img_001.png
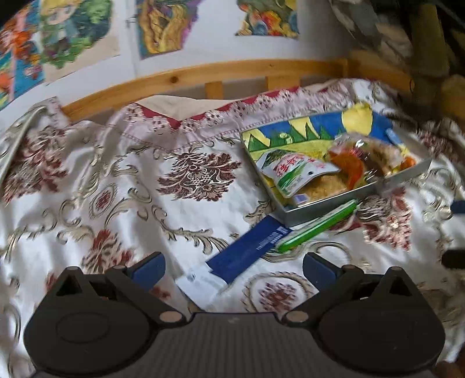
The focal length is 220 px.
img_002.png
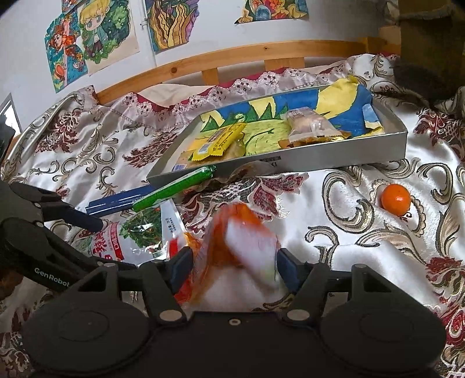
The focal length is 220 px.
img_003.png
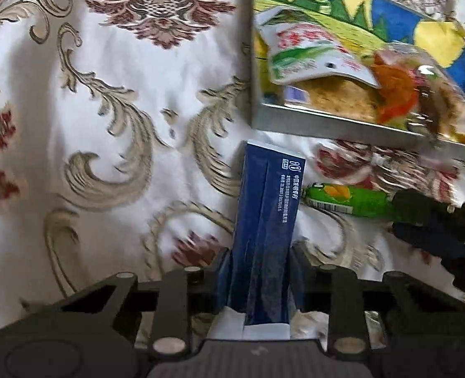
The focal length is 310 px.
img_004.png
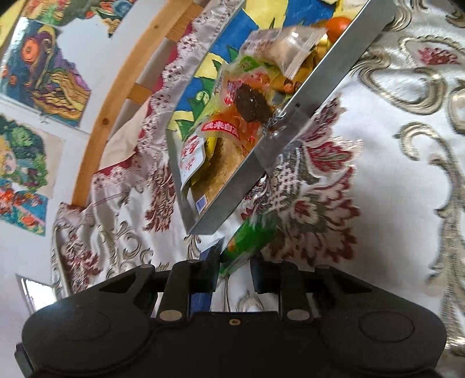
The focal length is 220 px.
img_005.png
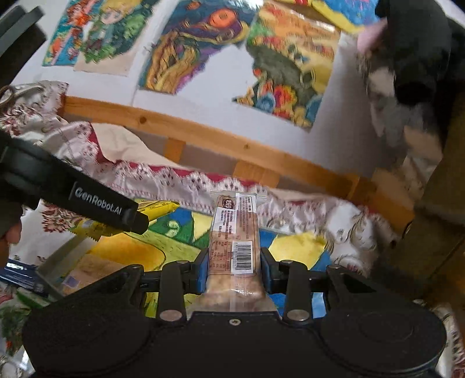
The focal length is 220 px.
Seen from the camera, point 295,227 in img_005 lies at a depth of 44 cm.
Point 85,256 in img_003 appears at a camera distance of 15 cm.
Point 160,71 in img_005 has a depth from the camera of 52 cm.
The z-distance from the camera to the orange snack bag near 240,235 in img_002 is 14 cm.
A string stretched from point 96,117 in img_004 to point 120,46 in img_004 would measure 21 cm.
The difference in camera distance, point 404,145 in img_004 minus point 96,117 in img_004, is -36 cm.
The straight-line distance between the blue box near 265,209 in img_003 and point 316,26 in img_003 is 21 cm.
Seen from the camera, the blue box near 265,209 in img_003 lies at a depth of 15 cm.
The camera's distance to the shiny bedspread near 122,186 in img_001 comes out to 31 cm.
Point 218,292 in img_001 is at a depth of 20 cm.
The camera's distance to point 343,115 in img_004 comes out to 13 cm.
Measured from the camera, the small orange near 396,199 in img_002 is 17 cm away.
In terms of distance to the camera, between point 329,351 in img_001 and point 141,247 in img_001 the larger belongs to point 141,247 in img_001.
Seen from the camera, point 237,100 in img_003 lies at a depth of 25 cm.
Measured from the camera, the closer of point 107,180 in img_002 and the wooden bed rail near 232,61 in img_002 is point 107,180 in img_002.
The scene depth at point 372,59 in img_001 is 51 cm.
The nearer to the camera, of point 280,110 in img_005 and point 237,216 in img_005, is point 237,216 in img_005.
